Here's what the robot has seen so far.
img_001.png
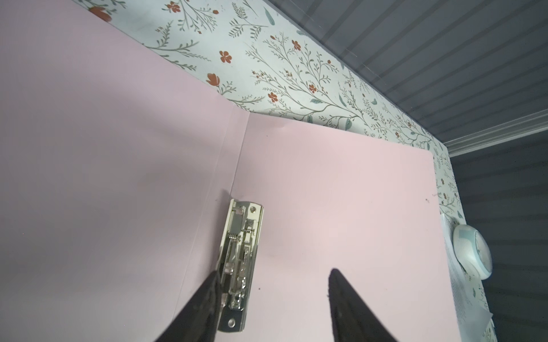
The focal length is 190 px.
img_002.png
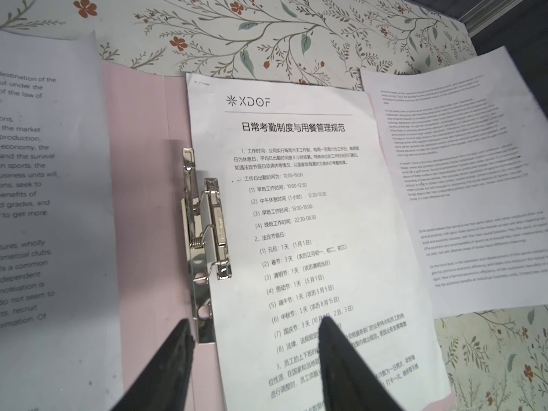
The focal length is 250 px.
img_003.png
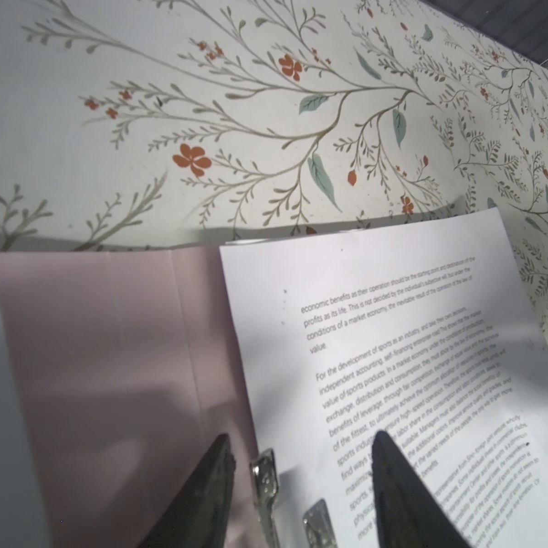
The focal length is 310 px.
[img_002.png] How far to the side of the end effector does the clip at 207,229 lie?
3.4 centimeters to the left

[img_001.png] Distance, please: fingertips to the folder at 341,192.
about 13.5 centimeters

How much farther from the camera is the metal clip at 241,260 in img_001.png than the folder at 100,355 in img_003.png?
7.6 centimeters

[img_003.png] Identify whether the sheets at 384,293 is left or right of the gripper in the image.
right

